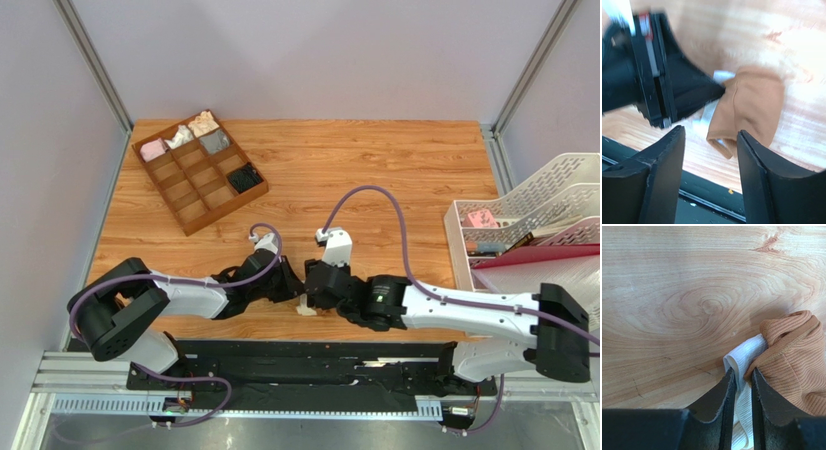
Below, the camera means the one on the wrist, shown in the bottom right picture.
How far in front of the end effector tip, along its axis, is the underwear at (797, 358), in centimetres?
About 0.6 cm, forward only.
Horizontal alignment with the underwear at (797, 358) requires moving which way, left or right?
Right, as far as I can tell.
